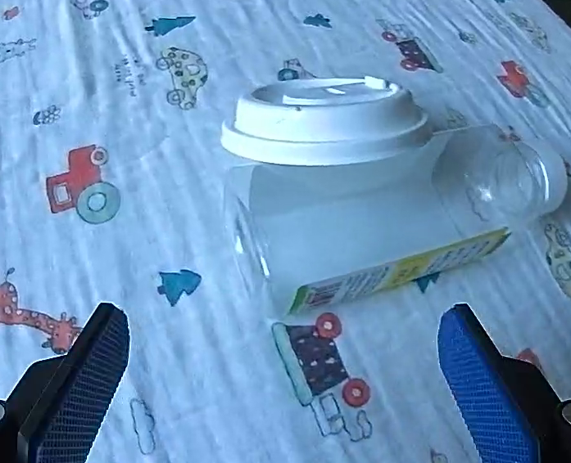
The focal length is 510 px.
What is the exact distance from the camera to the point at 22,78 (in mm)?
251

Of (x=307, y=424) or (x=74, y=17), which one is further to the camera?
(x=74, y=17)

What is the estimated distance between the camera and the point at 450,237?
237 millimetres

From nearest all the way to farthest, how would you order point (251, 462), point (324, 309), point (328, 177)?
point (251, 462) < point (324, 309) < point (328, 177)

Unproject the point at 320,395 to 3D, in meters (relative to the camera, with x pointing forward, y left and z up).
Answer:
(0.191, -0.014, -0.065)

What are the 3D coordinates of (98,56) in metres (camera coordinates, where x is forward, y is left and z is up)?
(0.266, 0.109, 0.099)

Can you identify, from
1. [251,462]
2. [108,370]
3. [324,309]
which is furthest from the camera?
[324,309]

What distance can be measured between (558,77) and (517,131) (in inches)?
3.48

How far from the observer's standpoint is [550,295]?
0.749 ft

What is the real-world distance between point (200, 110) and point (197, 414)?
0.500 ft

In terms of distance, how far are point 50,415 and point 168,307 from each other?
125 mm

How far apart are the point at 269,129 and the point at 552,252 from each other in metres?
0.165

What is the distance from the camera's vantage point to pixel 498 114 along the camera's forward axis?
11.42 inches

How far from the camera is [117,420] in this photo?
0.175m

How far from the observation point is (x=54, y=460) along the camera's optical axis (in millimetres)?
73

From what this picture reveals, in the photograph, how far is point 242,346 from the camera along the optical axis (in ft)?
0.647

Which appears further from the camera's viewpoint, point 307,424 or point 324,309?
point 324,309

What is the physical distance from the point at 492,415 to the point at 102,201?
0.188 meters

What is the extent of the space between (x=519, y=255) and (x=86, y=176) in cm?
21.7

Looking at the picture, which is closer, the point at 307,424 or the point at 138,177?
the point at 307,424

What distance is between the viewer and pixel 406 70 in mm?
297

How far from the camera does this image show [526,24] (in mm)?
357

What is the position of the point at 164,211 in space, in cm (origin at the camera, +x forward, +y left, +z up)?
(22.2, 5.4, 0.9)
